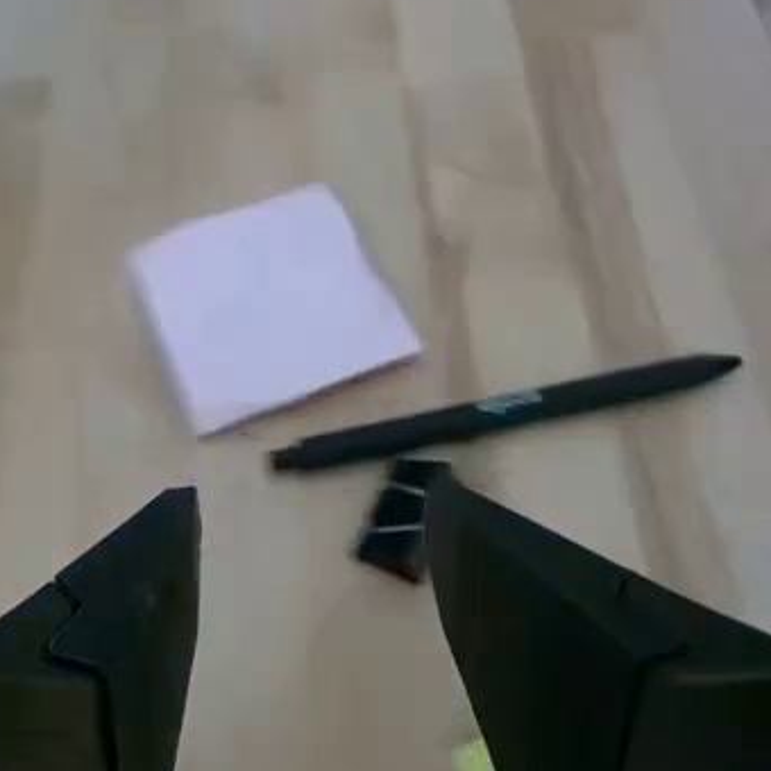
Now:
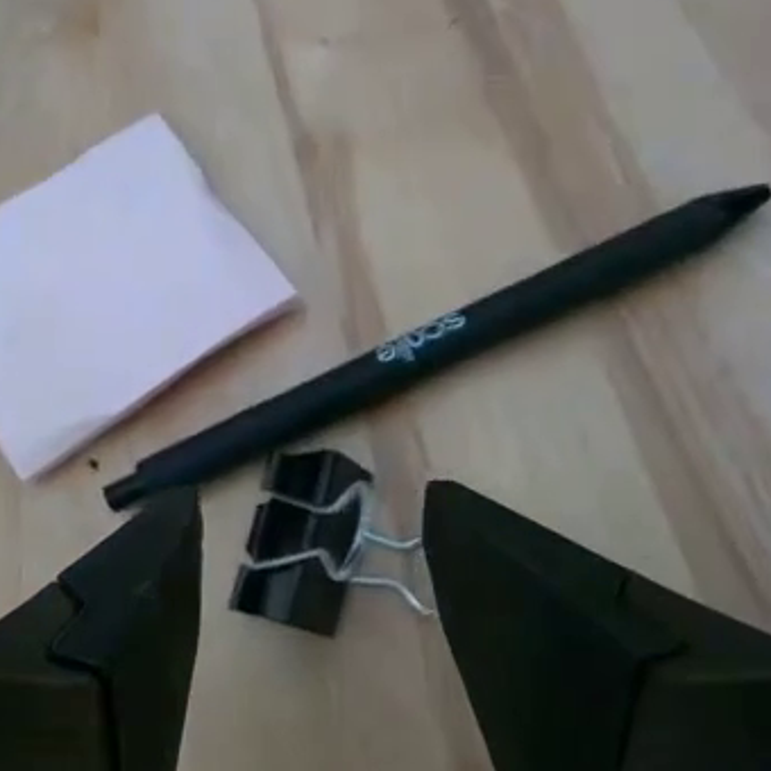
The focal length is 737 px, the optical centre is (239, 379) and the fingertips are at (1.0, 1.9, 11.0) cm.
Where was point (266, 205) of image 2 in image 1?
[401, 278]
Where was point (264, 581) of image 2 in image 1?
[382, 541]
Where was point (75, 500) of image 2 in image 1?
[234, 458]
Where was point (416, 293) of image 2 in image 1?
[503, 369]
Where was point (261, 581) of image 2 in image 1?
[379, 540]
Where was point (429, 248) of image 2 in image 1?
[515, 340]
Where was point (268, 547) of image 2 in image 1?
[384, 519]
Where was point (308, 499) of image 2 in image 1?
[423, 490]
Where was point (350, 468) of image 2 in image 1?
[450, 477]
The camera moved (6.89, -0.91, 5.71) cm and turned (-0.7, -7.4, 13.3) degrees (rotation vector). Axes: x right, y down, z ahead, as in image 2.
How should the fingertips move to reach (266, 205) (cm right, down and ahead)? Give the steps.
Match in image 1: (401, 278)
Lens distortion: small
With the camera's turn undone = (401, 278) rotated by (0.7, 7.4, -13.3) degrees = (474, 218)
Parallax in x = 474 - 266 = 208 px
Pixels from centre = 474 - 239 = 235 px
Depth = (focal length · move right - pixels from centre · move ahead) / parallax = (737 · 6.89 - 235 · 5.71) / 208 = (5077.93 - 1341.85) / 208 = 3736.08 / 208 = 18.0 cm
Right of the camera = (x - centre x) · depth / focal length = (266 - 239) · 18.0 / 737 = 0.7 cm
Down from the camera = (y - centre y) · depth / focal length = (205 - 379) · 18.0 / 737 = -4.2 cm
Offset = (right, down, depth) - fingertips = (0.7, -4.2, 18.0) - (1.0, 1.9, 11.0) = (-0.3, -6.1, 7.0) cm
Between the fingers? no
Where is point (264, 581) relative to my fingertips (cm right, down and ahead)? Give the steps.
Match in image 1: (382, 541)
Lens distortion: small
With the camera's turn undone = (382, 541) rotated by (0.7, 7.4, -13.3) degrees = (517, 488)
Parallax in x = 517 - 264 = 253 px
Pixels from centre = 517 - 239 = 278 px
Depth = (focal length · move right - pixels from centre · move ahead) / parallax = (737 · 6.89 - 278 · 5.71) / 253 = (5077.93 - 1587.38) / 253 = 3490.55 / 253 = 13.8 cm
Right of the camera = (x - centre x) · depth / focal length = (264 - 239) · 13.8 / 737 = 0.5 cm
Down from the camera = (y - centre y) · depth / focal length = (581 - 379) · 13.8 / 737 = 3.8 cm
Offset = (right, down, depth) - fingertips = (0.5, 3.8, 13.8) - (1.0, 1.9, 11.0) = (-0.5, 1.9, 2.8) cm
Between the fingers? no
